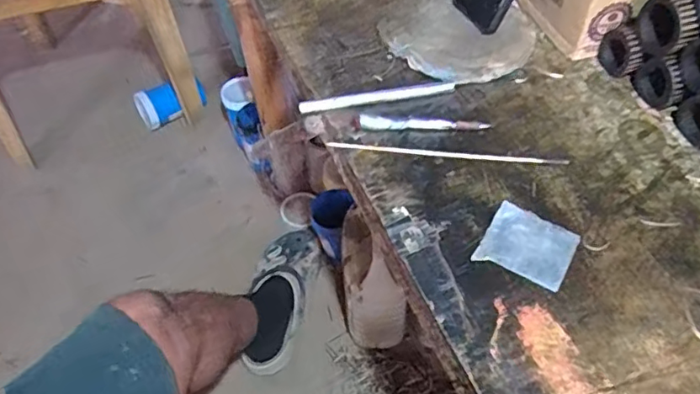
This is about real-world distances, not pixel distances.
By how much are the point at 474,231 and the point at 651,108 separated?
0.819ft

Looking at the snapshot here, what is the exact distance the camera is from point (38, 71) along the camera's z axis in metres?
1.472

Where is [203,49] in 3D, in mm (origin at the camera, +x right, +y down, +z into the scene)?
(-379, -382, 1446)

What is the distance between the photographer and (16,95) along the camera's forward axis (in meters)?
1.444

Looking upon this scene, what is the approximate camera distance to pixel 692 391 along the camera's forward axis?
39.7 centimetres

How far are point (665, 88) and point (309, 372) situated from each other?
2.193ft

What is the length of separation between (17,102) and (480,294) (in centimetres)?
140.3

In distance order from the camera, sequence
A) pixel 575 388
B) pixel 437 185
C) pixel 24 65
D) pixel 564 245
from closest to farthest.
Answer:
pixel 575 388 → pixel 564 245 → pixel 437 185 → pixel 24 65

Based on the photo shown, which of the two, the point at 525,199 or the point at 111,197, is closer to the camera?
the point at 525,199

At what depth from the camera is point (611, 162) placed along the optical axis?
1.732ft

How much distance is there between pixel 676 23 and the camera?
0.525m

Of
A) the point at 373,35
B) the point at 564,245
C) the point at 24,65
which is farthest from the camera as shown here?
the point at 24,65

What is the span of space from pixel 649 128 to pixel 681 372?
0.251m

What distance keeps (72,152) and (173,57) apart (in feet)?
1.271

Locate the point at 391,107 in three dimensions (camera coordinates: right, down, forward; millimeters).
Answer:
(42, -91, 569)

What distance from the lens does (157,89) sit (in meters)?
1.255

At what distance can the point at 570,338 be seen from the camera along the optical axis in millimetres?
422

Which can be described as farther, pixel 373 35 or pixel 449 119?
pixel 373 35

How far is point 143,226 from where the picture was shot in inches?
49.13

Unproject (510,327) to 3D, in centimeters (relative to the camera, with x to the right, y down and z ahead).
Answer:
(12.3, 9.9, 42.8)

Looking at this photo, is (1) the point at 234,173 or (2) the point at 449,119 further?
(1) the point at 234,173

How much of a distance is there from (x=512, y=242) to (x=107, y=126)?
1174 millimetres

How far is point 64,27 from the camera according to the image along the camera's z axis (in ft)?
4.882
